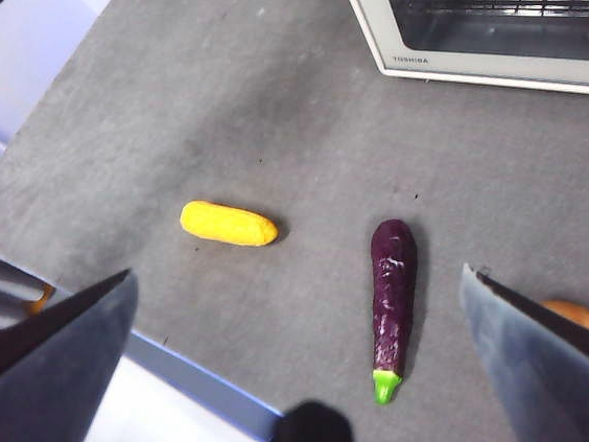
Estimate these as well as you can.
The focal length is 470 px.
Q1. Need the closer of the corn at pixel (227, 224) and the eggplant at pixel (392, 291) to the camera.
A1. The eggplant

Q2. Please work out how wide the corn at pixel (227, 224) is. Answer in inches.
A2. About 1.7 inches

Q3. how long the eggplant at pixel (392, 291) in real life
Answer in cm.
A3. About 16.0 centimeters

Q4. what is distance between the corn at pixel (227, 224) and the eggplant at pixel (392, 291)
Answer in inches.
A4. About 8.1 inches

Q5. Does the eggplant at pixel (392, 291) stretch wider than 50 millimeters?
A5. No

